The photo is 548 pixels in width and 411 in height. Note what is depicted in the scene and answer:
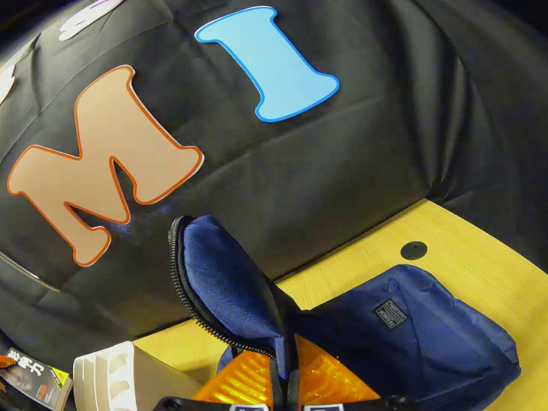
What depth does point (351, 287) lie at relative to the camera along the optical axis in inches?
16.92

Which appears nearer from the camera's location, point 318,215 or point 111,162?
point 111,162

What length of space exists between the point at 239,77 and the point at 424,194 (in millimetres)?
505

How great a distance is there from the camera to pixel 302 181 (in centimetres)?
44.8

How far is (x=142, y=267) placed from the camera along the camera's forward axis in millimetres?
455

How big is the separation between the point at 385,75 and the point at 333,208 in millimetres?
343

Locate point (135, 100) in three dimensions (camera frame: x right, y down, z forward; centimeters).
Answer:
(-23.8, -21.6, 33.2)

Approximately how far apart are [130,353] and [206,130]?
1.487 ft

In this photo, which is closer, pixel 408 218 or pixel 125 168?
pixel 125 168

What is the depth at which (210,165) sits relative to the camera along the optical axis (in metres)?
0.406

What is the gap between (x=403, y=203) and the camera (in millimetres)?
518

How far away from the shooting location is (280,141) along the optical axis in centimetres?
41.3

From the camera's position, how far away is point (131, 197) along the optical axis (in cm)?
38.8

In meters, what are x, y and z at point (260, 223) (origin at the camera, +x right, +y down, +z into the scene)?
(-0.027, 0.041, 0.470)

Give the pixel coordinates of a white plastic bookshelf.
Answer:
[111, 385]

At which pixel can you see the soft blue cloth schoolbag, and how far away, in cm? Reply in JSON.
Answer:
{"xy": [422, 337], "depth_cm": 22.7}

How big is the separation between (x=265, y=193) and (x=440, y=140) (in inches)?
17.21

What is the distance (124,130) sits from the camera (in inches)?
13.57
